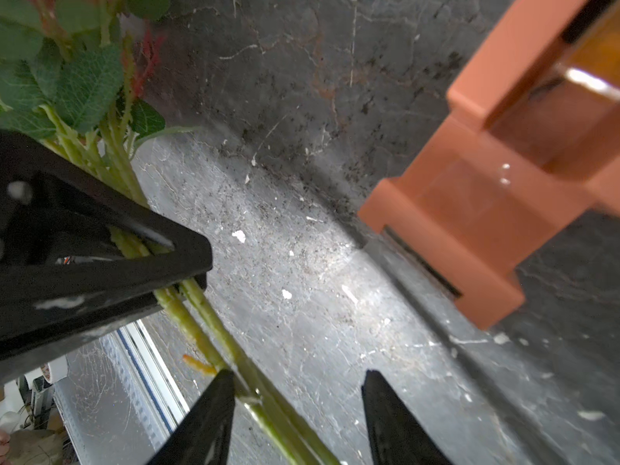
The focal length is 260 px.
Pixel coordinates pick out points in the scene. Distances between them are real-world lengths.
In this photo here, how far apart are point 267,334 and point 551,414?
0.154 m

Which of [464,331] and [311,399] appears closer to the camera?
[464,331]

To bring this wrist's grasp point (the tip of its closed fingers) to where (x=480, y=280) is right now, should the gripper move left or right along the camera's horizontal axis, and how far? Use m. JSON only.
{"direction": "right", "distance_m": 0.045}

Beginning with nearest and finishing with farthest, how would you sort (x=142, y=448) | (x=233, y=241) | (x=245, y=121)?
(x=245, y=121)
(x=233, y=241)
(x=142, y=448)

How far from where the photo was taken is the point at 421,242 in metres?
0.072

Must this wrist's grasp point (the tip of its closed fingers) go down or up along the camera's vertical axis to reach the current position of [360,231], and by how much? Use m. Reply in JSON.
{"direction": "up", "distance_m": 0.052}

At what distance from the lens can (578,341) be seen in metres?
0.103

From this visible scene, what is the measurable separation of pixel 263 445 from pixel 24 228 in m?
0.218

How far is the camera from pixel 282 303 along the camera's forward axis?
177 mm

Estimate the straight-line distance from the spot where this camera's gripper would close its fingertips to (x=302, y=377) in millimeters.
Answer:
95

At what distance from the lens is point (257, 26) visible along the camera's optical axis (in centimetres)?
15.0

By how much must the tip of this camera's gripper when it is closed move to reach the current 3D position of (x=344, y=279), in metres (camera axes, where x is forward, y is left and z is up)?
(0.055, -0.021, 0.026)

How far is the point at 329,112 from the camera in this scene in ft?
0.450

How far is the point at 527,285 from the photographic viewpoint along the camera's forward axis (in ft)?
0.354

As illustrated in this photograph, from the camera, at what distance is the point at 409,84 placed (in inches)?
4.58

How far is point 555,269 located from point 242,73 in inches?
7.19

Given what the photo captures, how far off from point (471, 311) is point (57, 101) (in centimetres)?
17.7

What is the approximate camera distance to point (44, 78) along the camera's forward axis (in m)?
0.116

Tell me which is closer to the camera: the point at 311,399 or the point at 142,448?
the point at 311,399

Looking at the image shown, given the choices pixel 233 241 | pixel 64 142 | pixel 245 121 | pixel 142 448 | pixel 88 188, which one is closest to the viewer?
pixel 88 188

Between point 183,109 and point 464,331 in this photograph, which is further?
point 183,109

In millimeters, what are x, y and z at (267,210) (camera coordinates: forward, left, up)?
(169, 28, 14)

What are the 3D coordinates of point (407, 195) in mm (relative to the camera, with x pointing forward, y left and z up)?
(74, -27, 10)

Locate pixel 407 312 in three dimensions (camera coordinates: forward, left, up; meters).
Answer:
(0.135, -0.050, -0.038)

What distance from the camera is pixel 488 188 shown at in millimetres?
79

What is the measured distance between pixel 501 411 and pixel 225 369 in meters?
0.125

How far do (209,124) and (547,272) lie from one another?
20.1cm
